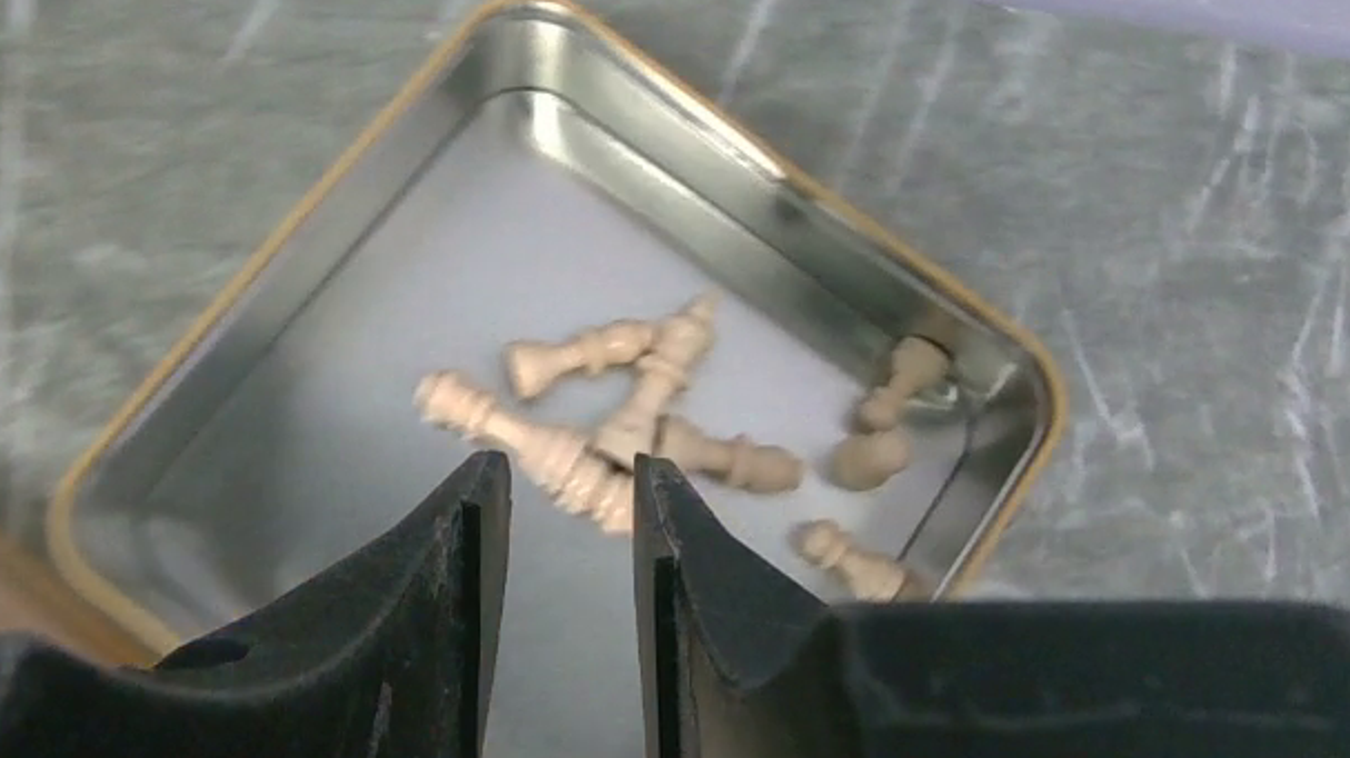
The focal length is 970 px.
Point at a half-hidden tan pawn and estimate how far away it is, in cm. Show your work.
Pixel: (606, 347)
Edge pixels: (507, 376), (655, 326)
Size in the image = √((655 - 507)² + (376 - 326)²) = 156 px
Real size ≈ 4.5 cm
Depth = focal length × real size / size in the image = 970 × 4.5 / 156 = 28.0 cm
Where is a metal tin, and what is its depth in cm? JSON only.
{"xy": [552, 194], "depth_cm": 29.6}
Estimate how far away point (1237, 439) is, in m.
0.303
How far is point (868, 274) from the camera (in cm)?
26.8
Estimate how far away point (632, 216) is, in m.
0.297
